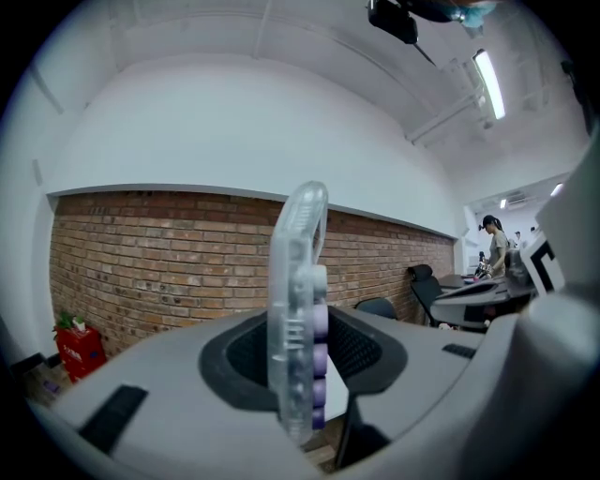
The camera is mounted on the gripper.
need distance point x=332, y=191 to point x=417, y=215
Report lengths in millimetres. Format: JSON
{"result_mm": 1089}

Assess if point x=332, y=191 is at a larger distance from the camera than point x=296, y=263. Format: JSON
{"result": true}

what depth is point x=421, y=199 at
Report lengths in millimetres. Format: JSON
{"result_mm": 1303}

